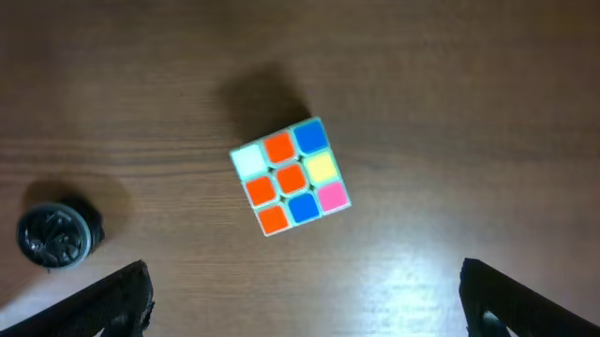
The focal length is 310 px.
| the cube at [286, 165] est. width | 5.6 centimeters |
